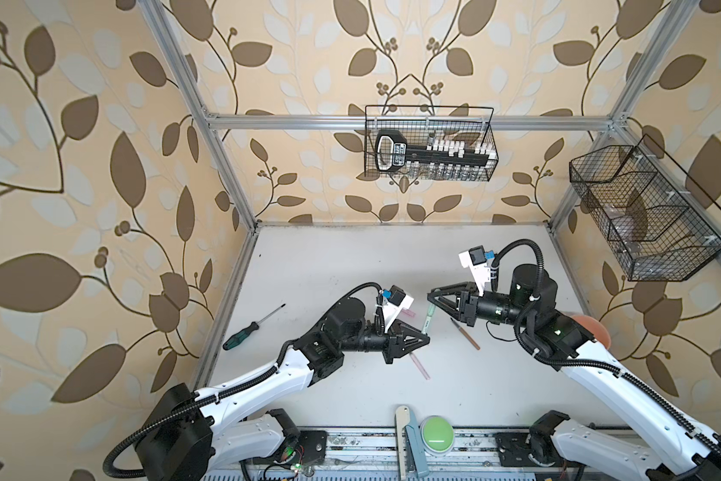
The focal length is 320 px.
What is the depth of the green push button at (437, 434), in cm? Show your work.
Opposite edges: (421, 434), (453, 434)
Actual size ≈ 7.7 cm
Size in pixels = 453 - 421 = 32 px
Depth = focal length × actual size / size in pixels = 320 × 7.7 / 32 = 77.0 cm
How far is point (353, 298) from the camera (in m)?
0.609
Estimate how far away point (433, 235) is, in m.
1.221
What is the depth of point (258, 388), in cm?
48.8
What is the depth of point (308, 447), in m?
0.757
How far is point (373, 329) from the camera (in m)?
0.645
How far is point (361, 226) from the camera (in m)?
1.224
